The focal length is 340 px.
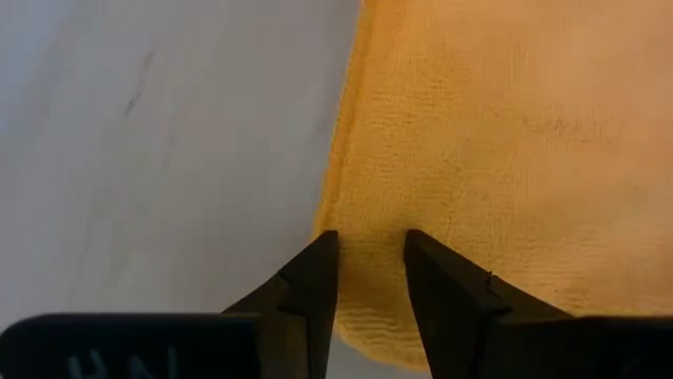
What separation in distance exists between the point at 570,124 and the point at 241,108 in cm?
10.6

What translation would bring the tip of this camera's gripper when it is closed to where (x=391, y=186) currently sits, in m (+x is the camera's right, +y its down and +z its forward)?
(0.007, -0.021, 0.000)

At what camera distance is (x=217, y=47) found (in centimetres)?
10.8

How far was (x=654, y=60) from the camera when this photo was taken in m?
0.11

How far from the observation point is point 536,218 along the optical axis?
108 mm

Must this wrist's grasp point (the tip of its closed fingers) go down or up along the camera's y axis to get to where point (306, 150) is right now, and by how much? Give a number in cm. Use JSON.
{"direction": "up", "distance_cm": 3.2}

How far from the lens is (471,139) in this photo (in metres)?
0.11

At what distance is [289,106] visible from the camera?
0.11m

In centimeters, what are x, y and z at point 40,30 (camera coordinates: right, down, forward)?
(-9.8, -5.3, 11.1)

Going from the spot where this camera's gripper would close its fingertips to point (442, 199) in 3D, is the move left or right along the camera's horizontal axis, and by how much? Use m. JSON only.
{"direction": "right", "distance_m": 0.023}

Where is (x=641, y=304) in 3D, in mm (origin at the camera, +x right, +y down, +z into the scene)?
(96, 35, 107)

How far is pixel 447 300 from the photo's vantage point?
0.07 meters

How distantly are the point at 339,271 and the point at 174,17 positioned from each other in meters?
0.10

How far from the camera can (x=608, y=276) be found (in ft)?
0.35

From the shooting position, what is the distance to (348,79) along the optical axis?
10.9 centimetres

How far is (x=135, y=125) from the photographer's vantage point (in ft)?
0.36

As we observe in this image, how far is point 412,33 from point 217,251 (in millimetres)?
94

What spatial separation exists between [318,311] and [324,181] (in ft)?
0.15

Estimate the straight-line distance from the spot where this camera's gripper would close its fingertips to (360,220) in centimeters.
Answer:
1.1

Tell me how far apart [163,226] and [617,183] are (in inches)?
5.73

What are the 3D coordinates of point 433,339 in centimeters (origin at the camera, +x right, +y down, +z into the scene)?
(2.3, 3.6, 8.4)

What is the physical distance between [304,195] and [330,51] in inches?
1.82
